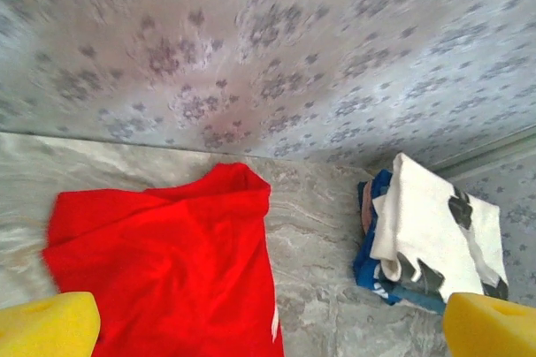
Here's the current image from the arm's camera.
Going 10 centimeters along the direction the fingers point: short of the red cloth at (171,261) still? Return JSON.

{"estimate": true}

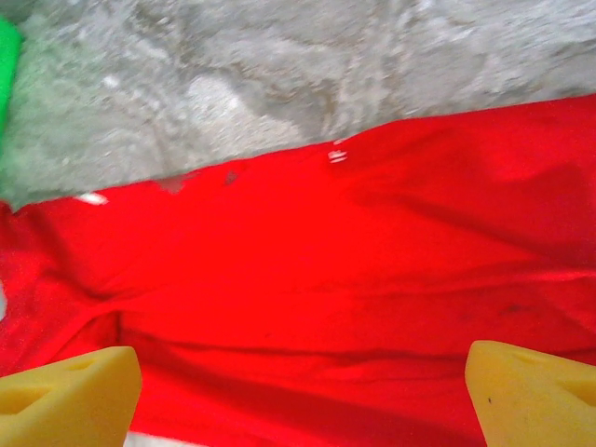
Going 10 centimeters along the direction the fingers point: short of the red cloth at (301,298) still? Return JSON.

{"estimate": true}

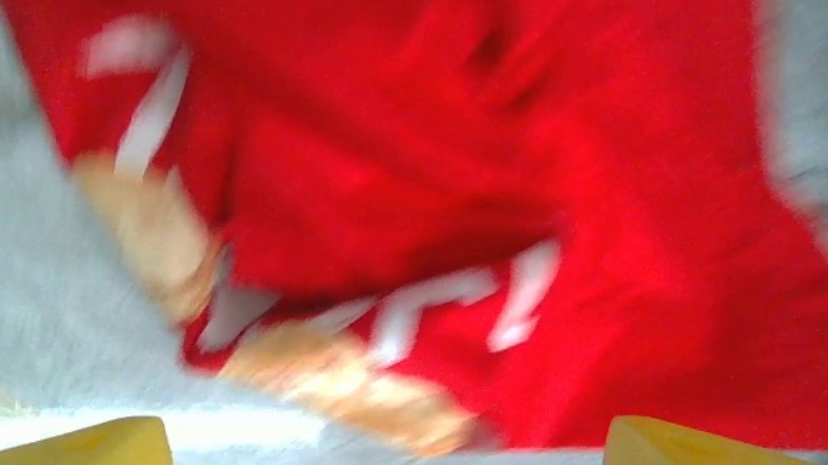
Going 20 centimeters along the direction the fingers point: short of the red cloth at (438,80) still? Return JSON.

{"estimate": false}

